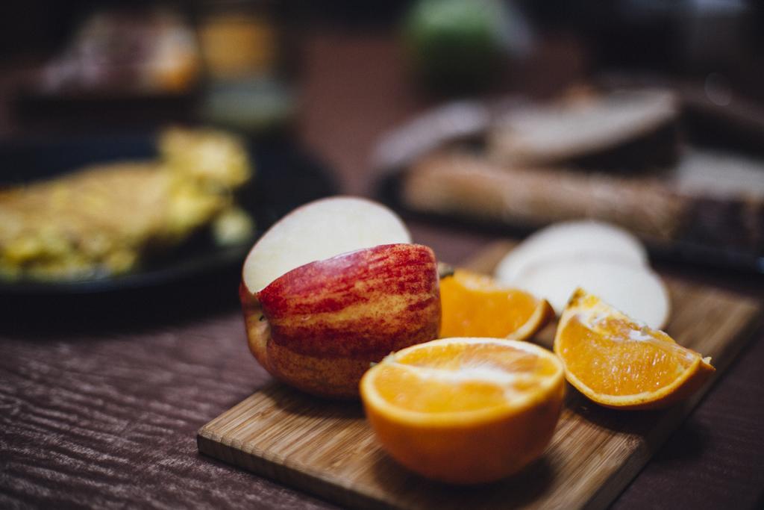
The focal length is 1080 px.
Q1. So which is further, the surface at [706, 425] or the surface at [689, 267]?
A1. the surface at [689, 267]

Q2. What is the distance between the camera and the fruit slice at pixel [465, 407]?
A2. about 350 mm

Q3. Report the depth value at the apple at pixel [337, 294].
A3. about 391 mm

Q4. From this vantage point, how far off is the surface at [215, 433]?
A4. about 396 mm

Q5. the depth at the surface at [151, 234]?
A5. about 549 mm

